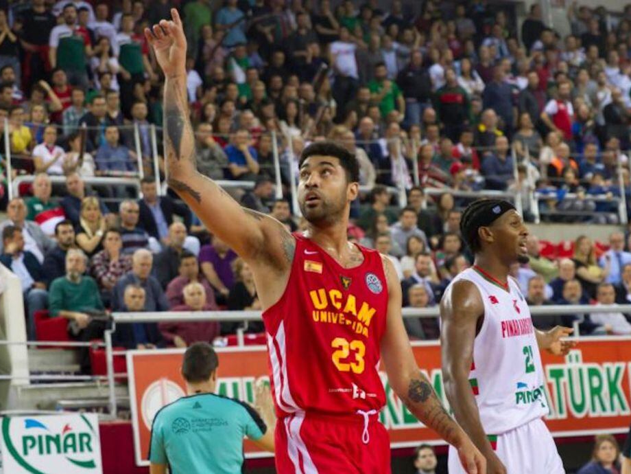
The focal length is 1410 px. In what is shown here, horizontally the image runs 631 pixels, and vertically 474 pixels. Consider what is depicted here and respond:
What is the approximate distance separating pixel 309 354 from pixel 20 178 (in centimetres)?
1032

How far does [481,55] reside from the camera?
78.1 ft

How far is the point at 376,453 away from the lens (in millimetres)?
5976

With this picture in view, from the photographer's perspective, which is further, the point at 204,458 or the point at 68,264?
the point at 68,264

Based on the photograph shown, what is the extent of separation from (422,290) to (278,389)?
8853 millimetres

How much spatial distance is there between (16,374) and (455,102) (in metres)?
11.3

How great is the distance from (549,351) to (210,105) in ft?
36.4

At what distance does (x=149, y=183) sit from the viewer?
51.1 feet

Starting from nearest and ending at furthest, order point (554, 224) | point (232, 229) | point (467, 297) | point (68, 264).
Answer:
point (232, 229), point (467, 297), point (68, 264), point (554, 224)

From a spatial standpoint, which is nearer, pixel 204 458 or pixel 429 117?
pixel 204 458

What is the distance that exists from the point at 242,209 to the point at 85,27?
13.9 meters

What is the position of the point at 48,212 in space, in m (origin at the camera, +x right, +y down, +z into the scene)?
(-2.83, -0.26, 15.00)

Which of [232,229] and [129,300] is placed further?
[129,300]

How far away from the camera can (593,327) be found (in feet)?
51.2

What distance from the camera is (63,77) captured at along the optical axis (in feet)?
58.1

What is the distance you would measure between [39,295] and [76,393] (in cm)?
105

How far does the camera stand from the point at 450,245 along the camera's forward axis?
17.1 m

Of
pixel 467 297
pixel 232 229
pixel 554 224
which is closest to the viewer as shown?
pixel 232 229

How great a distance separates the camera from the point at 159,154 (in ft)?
60.0

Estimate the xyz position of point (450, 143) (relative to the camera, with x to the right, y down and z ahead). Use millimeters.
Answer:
(1970, -1352, 20539)

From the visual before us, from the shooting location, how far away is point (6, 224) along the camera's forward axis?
45.7ft

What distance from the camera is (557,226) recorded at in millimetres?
19940

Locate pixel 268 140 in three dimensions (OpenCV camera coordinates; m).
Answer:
(-0.61, -1.24, 18.25)
